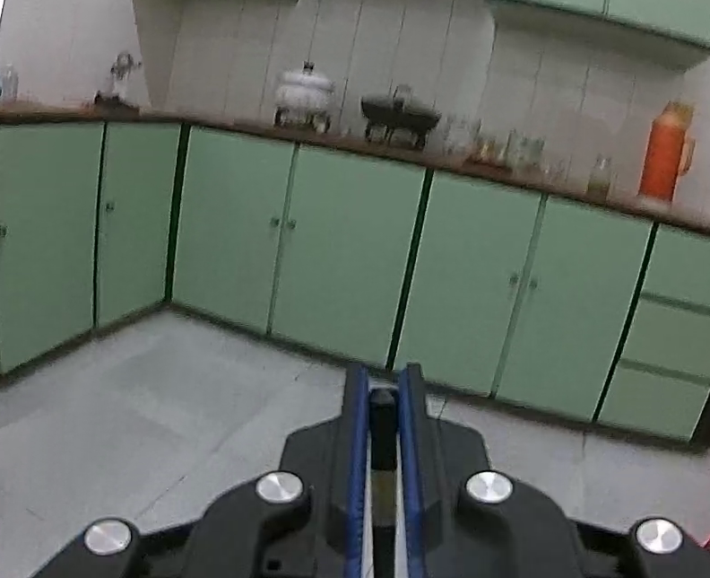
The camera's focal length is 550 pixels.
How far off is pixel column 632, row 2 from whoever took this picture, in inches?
The depth is 56.2 inches.

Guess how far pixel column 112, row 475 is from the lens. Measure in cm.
Approximately 118.1 centimeters.

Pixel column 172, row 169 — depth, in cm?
I'd estimate 198.0 centimeters.

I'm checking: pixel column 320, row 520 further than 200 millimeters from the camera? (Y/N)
N

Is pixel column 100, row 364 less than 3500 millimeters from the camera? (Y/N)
Y

